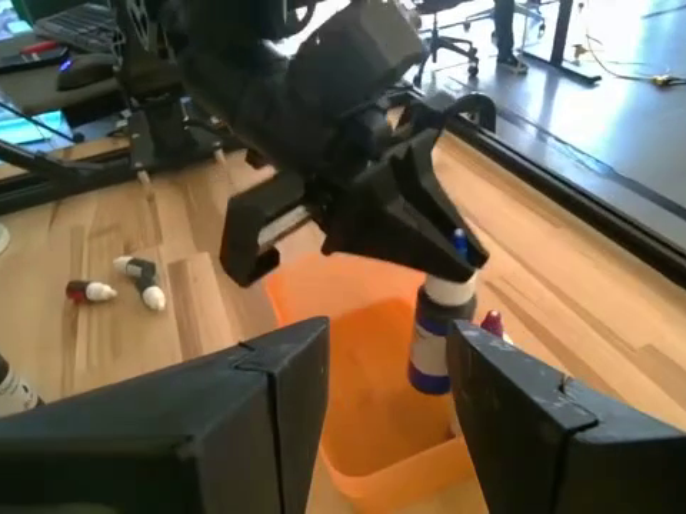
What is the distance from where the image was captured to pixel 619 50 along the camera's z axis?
3.069 meters

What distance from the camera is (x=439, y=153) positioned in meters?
0.611

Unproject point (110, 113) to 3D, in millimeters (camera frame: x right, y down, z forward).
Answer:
(-414, -257, 829)

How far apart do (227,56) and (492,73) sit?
3.250 meters

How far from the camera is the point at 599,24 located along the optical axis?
3.455 m

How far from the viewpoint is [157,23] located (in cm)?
26.1

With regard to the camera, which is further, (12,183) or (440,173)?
(12,183)

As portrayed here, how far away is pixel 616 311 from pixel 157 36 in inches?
15.39

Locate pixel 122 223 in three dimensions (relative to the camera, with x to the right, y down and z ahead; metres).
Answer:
(-0.267, -0.041, 0.563)

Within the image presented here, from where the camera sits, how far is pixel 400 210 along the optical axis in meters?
0.232

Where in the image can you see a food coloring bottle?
(442, 331)

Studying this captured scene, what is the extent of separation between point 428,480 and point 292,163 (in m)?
0.199

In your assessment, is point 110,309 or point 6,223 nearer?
point 110,309

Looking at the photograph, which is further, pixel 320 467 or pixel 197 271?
pixel 197 271

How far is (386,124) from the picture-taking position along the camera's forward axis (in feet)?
0.848

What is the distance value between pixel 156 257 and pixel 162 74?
0.237 m

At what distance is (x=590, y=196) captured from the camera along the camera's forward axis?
1.549 feet

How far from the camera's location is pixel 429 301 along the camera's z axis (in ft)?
0.858
